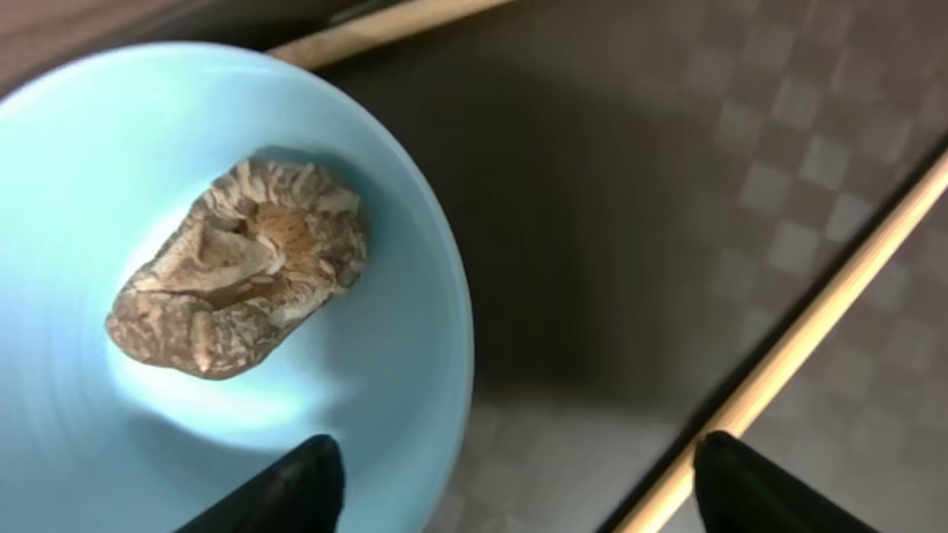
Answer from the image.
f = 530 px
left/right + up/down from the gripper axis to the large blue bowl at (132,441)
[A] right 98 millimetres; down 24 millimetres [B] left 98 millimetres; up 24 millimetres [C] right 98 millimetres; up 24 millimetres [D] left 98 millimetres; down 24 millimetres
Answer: D
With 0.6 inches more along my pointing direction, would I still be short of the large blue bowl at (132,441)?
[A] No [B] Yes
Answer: B
